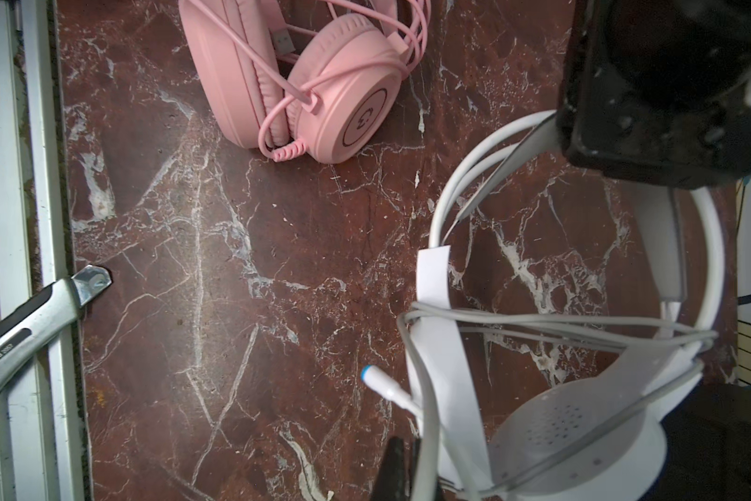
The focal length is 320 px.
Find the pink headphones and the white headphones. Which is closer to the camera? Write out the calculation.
Pink headphones: pixel (354, 63), depth ≈ 20.0 cm
White headphones: pixel (572, 458), depth ≈ 16.7 cm
Compare the depths: 16.7 < 20.0
Closer to the camera: white headphones
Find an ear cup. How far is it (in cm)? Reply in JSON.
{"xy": [241, 91], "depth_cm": 20.3}
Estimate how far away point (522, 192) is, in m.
0.338
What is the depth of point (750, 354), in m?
0.409
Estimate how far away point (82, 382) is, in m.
0.267
